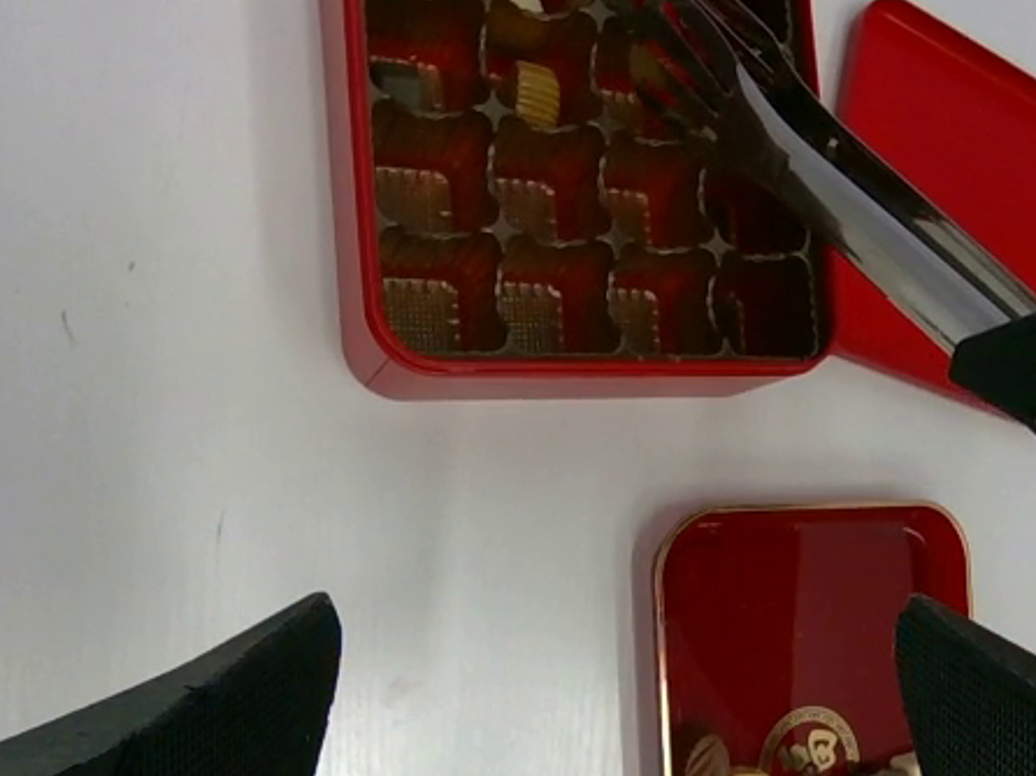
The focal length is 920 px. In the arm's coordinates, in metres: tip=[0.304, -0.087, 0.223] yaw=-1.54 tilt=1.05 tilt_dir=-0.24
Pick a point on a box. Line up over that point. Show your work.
Box: at (588, 372)
Spot straight below the gripper: (383, 615)
Offset right in the picture: about 0.057 m
Offset up in the picture: about 0.084 m
Picture right, in the arm's axes = (cos(yaw), sin(yaw)) = (cos(-1.54), sin(-1.54)) = (0.031, -1.000)
Picture up, in the arm's axes = (-sin(yaw), cos(yaw)) = (1.000, 0.031)
Move = offset right * picture right + offset up * picture up = 0.057 * (0.031, -1.000) + 0.084 * (1.000, 0.031) = (0.086, -0.054) m
Target = tip + move = (0.304, -0.087) + (0.086, -0.054) = (0.390, -0.141) m
Distance to move = sqrt(0.086^2 + (-0.054)^2) = 0.102 m
Lined up before moving (within 0.02 m)? 0.102 >= 0.02, so no
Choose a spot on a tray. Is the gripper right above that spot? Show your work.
Tray: at (807, 598)
Spot straight below the gripper: (383, 615)
Offset right in the picture: about 0.187 m
Offset up in the picture: about 0.008 m
Picture right, in the arm's axes = (cos(yaw), sin(yaw)) = (cos(-1.54), sin(-1.54)) = (0.031, -1.000)
Picture up, in the arm's axes = (-sin(yaw), cos(yaw)) = (1.000, 0.031)
Move = offset right * picture right + offset up * picture up = 0.187 * (0.031, -1.000) + 0.008 * (1.000, 0.031) = (0.014, -0.187) m
Target = tip + move = (0.304, -0.087) + (0.014, -0.187) = (0.318, -0.274) m
Distance to move = sqrt(0.014^2 + (-0.187)^2) = 0.188 m
Lined up (within 0.02 m)? 0.188 >= 0.02, so no
